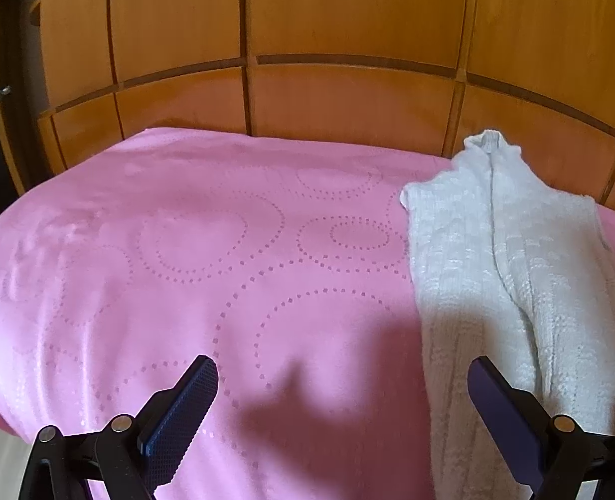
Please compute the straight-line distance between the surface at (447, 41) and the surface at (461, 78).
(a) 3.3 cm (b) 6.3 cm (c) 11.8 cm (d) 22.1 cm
(b)
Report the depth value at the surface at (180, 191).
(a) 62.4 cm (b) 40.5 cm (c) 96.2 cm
(b)
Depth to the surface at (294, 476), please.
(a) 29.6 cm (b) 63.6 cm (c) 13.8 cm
(c)
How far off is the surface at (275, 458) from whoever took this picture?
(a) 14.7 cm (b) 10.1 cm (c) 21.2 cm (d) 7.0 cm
(a)
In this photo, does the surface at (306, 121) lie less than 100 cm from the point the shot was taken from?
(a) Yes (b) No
(a)
